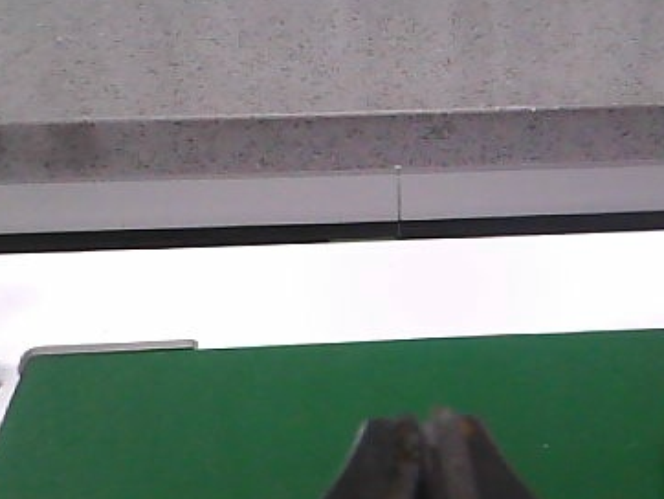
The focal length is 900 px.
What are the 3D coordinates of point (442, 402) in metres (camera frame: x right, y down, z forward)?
(0.047, 0.065, 0.379)

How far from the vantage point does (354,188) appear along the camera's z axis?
571 mm

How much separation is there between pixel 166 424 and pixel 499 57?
323 mm

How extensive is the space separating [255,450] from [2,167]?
0.286 m

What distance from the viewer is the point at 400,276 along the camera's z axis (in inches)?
21.79

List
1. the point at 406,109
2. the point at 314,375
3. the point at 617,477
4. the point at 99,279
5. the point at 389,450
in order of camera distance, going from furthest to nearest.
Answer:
1. the point at 99,279
2. the point at 406,109
3. the point at 314,375
4. the point at 617,477
5. the point at 389,450

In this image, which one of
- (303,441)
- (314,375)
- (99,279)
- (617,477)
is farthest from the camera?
(99,279)

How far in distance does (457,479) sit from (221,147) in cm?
46.5

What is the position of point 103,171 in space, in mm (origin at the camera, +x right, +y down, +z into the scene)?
(-136, -47, 561)

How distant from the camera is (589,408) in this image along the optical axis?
1.211 feet

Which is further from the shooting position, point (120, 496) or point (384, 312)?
point (384, 312)

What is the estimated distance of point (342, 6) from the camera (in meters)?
0.650

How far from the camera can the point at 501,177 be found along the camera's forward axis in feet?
1.838

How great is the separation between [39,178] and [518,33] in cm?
31.7

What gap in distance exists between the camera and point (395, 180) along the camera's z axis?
0.566m

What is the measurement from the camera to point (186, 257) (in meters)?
0.586

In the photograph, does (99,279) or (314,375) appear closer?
(314,375)

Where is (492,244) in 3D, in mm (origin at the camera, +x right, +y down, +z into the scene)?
(103, -3, 571)

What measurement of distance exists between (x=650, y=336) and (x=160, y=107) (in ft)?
1.020

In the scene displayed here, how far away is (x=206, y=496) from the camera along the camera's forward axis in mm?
352

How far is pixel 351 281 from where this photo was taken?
554 millimetres

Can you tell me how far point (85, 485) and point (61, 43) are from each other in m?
0.354
